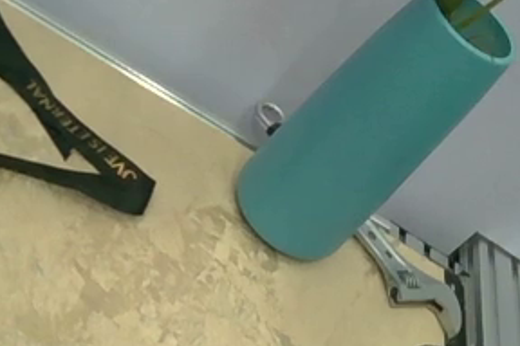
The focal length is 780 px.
<question>How much is the width of the vase?</question>
<answer>Close to 8.4 cm.</answer>
<question>Give me the longest visible dimension of the vase.</question>
<answer>It comes to about 21.0 cm.</answer>
